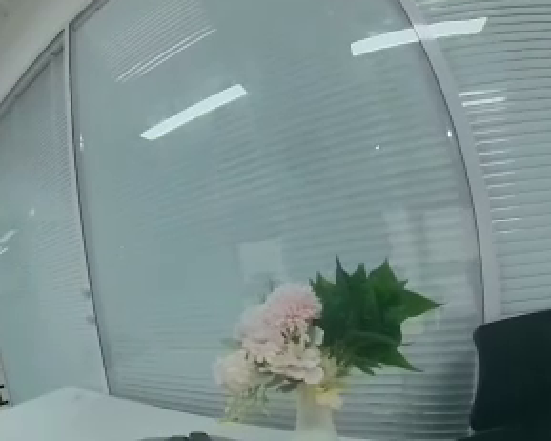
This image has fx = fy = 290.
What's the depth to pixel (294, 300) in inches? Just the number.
12.0
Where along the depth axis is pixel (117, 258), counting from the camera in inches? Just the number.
30.7
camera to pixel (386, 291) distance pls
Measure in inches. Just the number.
12.7
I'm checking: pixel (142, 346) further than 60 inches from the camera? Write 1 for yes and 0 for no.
0
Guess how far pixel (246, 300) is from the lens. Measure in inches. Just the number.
25.4
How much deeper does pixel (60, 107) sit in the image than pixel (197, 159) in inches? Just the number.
9.1
